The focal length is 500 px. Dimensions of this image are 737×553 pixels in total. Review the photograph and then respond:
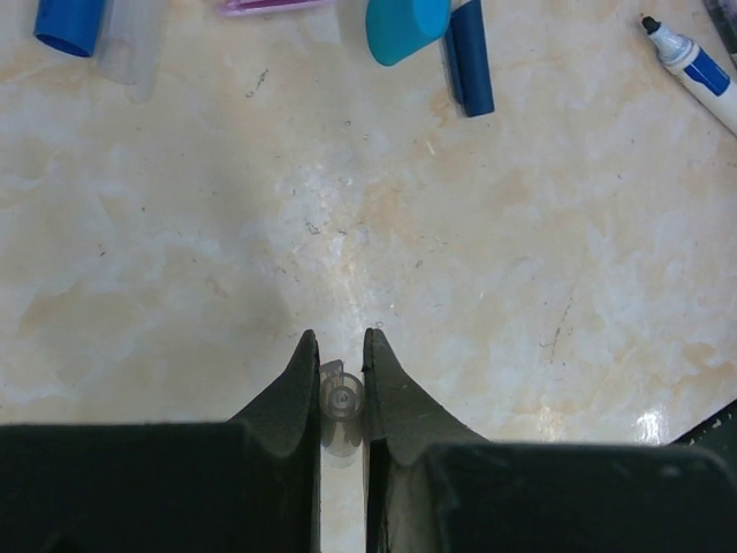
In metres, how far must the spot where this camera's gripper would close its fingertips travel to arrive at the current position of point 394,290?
0.05

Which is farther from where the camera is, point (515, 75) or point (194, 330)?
point (515, 75)

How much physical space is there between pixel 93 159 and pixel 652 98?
249mm

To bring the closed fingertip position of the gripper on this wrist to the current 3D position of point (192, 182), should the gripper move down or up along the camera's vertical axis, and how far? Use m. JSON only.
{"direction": "up", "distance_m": 0.050}

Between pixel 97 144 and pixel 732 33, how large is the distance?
11.84 inches

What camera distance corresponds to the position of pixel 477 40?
7.37 inches

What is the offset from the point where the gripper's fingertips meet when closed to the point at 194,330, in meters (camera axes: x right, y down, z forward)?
(-0.052, -0.001, 0.015)

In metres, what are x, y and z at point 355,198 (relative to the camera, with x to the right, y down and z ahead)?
(-0.005, -0.029, 0.185)

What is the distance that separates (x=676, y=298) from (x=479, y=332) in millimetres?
131

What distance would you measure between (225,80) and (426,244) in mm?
96

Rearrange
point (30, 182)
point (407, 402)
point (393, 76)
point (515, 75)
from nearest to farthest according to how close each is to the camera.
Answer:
point (407, 402), point (30, 182), point (393, 76), point (515, 75)

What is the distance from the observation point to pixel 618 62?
9.22 inches

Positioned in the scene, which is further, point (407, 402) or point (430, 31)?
point (430, 31)

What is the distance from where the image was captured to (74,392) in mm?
151

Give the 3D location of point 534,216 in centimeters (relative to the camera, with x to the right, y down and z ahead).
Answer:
(7.3, -2.7, 22.3)

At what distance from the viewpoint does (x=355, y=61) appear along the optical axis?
178 mm

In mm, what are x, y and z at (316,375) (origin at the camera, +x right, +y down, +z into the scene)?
(-12, 22, 109)

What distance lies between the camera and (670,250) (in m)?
0.27

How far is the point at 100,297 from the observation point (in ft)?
0.49

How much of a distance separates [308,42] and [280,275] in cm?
8.1

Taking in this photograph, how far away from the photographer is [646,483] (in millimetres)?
33

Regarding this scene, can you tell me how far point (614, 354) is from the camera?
0.842 feet

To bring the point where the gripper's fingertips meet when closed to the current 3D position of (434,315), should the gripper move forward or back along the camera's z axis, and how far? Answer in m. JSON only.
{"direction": "forward", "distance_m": 0.057}

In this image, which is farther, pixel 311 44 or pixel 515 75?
pixel 515 75

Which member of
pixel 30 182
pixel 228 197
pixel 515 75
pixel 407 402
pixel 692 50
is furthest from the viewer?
pixel 692 50

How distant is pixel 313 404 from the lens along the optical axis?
0.302 feet

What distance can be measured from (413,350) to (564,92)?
0.432ft
